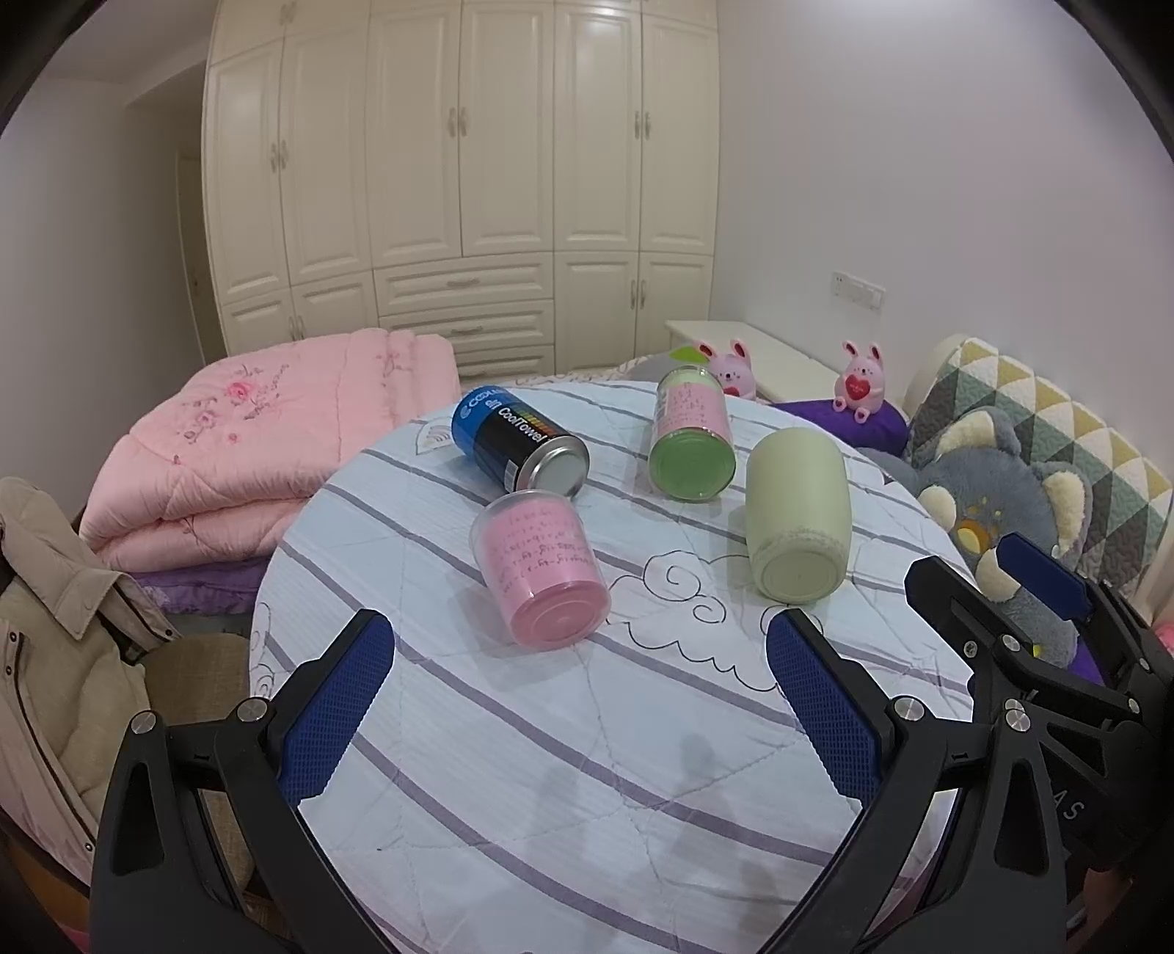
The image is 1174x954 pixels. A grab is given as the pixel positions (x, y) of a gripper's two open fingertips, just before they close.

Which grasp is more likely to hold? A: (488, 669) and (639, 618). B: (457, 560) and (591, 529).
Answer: B

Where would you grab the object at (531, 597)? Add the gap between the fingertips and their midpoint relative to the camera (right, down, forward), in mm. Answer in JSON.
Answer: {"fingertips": [[466, 591], [608, 556]], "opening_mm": 82, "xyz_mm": [-22, 49, 242]}

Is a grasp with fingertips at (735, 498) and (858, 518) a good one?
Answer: Yes

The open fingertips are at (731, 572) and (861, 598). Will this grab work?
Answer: No

